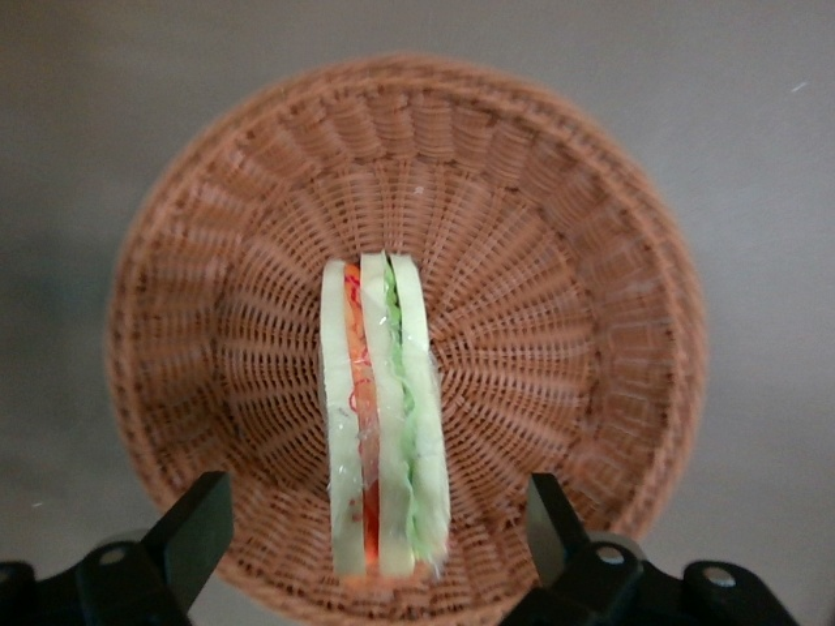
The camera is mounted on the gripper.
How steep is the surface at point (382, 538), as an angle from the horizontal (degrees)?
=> 24 deg
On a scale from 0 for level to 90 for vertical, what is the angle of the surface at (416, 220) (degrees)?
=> 2 deg
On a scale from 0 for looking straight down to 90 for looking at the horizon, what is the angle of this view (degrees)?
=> 8 deg
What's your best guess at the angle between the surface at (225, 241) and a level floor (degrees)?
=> 59 deg
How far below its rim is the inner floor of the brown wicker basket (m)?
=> 0.041 metres
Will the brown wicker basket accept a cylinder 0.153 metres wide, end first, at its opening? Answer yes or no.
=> yes
